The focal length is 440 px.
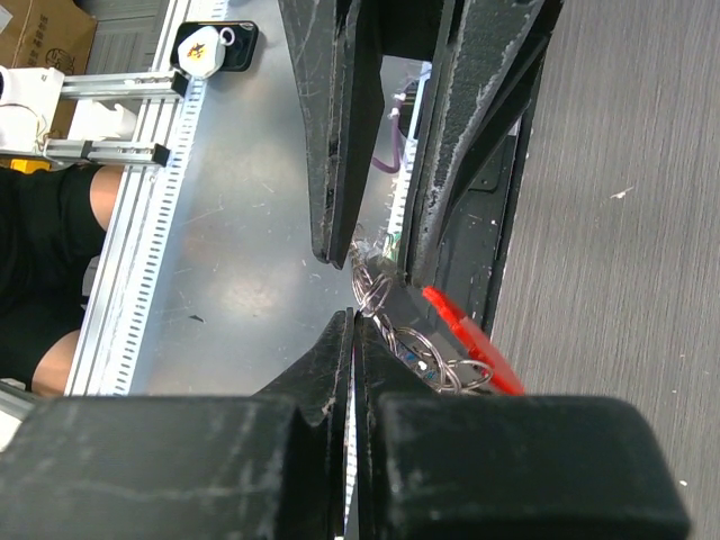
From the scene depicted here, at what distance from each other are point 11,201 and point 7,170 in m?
0.087

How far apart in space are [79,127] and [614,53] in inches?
31.99

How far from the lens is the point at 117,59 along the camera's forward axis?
6.510 feet

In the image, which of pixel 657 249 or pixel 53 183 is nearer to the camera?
pixel 657 249

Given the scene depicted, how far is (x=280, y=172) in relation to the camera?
0.598 m

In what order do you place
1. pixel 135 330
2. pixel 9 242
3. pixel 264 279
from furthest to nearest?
pixel 9 242 → pixel 135 330 → pixel 264 279

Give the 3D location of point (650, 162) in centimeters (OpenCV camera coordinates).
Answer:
(29.5, -10.9, 44.4)

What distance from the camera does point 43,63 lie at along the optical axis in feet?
6.189

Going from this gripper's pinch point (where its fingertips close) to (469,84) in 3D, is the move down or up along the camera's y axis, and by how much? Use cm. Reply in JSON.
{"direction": "up", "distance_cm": 5.9}

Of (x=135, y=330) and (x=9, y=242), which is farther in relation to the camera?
(x=9, y=242)

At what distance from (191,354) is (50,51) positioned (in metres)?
2.031

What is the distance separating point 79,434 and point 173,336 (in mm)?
637

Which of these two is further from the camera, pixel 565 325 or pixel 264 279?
pixel 264 279

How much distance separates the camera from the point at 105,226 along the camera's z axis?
816mm

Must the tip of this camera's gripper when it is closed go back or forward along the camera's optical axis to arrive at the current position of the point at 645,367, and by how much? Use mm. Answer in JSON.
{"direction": "forward", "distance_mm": 269}

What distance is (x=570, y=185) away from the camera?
468 millimetres

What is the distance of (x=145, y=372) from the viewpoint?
623mm

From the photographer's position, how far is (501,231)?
485mm

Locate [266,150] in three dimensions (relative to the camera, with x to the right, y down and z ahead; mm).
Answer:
(-133, -166, 613)

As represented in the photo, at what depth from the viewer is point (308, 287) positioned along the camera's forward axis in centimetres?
55.4

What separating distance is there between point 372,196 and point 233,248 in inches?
8.20

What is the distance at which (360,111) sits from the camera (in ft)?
0.395

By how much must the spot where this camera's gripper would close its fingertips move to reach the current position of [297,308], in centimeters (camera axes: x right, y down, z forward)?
(-7.8, 3.1, 40.6)

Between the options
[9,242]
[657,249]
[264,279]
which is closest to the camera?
[657,249]

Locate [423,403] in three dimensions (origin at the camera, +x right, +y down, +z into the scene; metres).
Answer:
(0.005, 0.010, 0.034)

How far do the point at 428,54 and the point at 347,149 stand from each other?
2.42 inches

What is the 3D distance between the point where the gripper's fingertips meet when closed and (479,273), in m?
0.362
